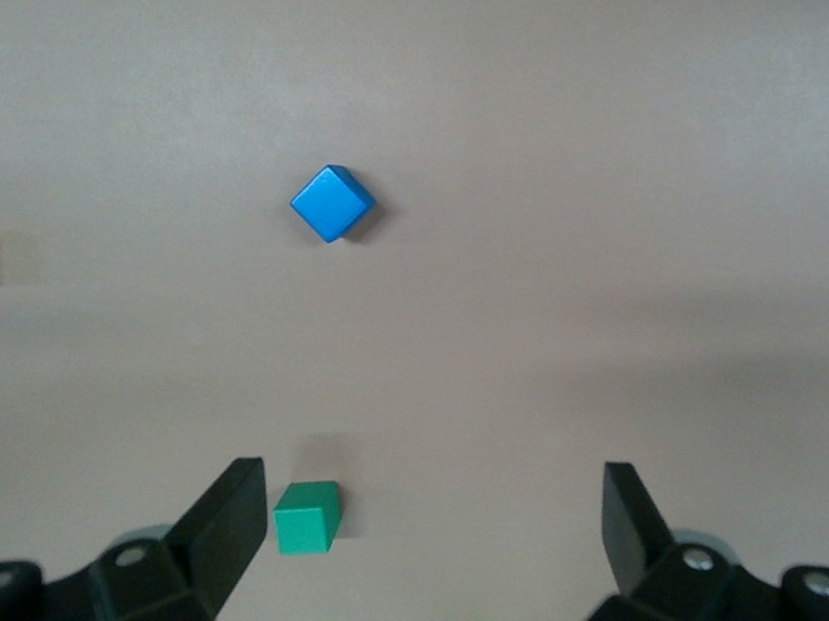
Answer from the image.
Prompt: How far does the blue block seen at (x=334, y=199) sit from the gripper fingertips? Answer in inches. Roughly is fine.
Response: Approx. 15 inches.

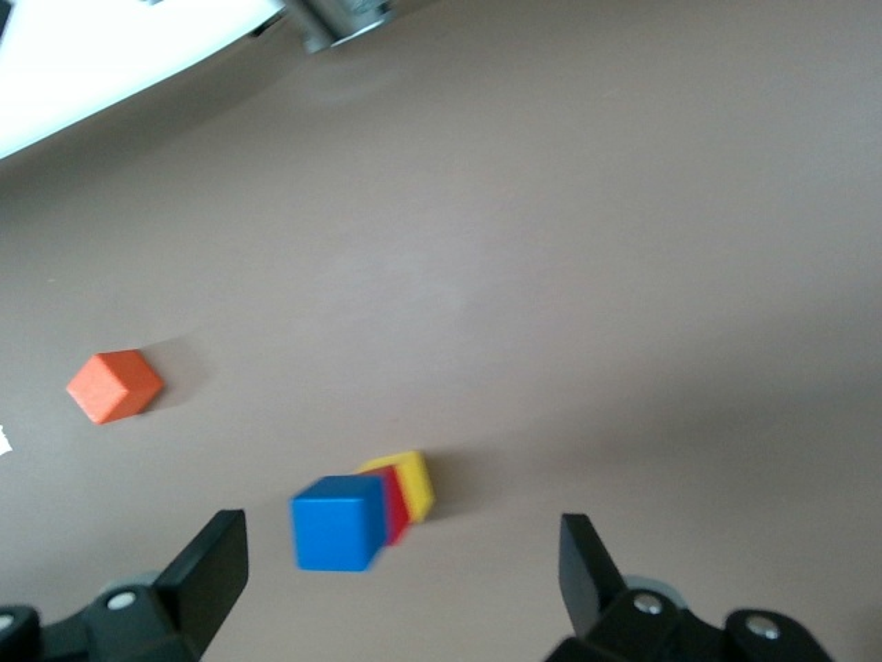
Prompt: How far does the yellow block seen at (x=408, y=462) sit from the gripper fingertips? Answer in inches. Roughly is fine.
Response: Approx. 12 inches.

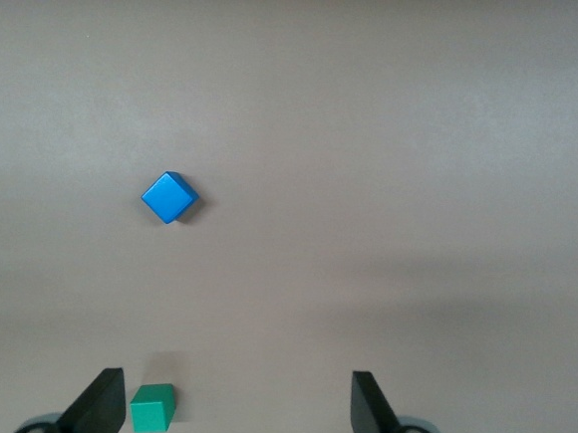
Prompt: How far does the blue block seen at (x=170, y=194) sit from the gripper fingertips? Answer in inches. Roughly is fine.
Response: Approx. 15 inches.

